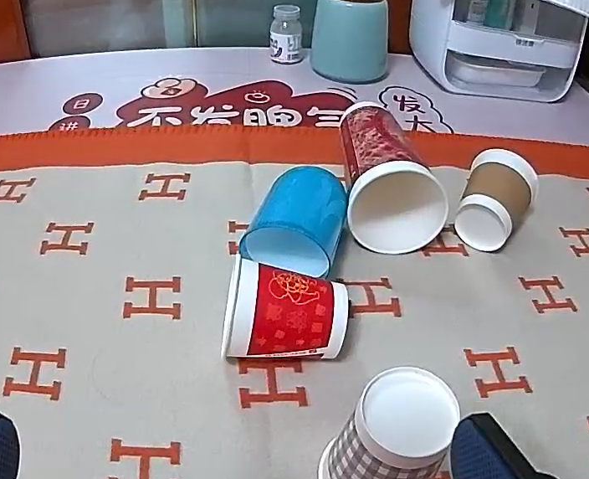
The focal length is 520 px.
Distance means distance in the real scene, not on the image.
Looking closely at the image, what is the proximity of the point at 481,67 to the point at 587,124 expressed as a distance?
0.667 ft

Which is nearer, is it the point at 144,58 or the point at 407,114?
the point at 407,114

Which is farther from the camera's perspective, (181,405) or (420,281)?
(420,281)

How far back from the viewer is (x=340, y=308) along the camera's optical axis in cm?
33.5

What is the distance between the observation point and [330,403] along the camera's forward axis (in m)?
0.337

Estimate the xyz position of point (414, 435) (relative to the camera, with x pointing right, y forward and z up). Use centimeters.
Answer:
(6.1, 23.5, -9.4)

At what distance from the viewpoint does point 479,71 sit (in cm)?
70.8

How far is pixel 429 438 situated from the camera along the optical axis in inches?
9.20

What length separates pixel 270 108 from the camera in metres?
0.647

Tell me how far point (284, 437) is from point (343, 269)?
0.538ft

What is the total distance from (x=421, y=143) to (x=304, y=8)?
39.2 cm

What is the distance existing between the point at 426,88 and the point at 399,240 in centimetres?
37.8

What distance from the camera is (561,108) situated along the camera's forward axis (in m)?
0.746

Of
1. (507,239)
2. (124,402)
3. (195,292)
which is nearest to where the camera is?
(124,402)

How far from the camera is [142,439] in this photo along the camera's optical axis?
0.998 feet

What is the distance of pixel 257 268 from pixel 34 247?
0.232m

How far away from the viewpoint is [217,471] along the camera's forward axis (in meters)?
0.293

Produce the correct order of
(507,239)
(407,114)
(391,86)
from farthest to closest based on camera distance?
1. (391,86)
2. (407,114)
3. (507,239)

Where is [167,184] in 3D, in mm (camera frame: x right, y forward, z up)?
(-127, 509, 56)

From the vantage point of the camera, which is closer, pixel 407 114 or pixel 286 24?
pixel 407 114

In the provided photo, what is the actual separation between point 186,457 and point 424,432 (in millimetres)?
152

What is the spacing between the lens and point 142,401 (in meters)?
0.325

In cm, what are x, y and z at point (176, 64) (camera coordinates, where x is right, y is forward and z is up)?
(-17.7, 75.6, 27.6)
